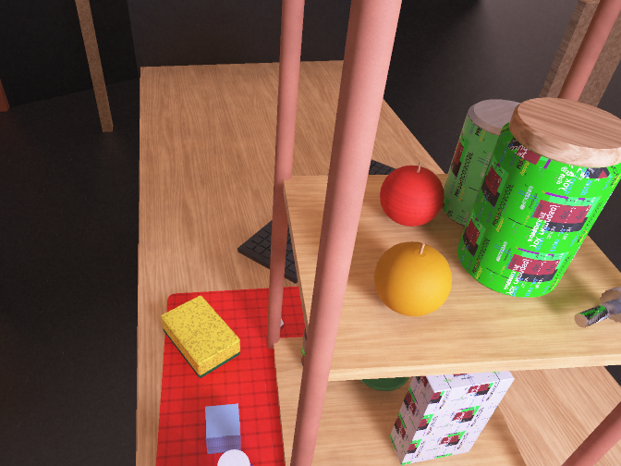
Where along the depth axis is the bolt at (612, 308), counting from the camera?
Answer: 40.6 centimetres
Depth to the sponge at (200, 336), please.
Answer: 70.0 centimetres
Can you measure the bolt at (612, 308) to the jar at (542, 194)?
Answer: 12.3 centimetres
Work out how far the cube at (222, 428) is from the camera's viewpoint.
Answer: 59.2 centimetres
How far would I have to move to get from the cube at (222, 428) to the sponge at (200, 336) in a straight line?
Answer: 15.0 centimetres
how far away is the spot at (337, 424) from the camera in this shot
Answer: 64.0 centimetres
Estimate the real-world distance between the spot at (201, 265) and the spot at (478, 431).
Answer: 50.6 centimetres
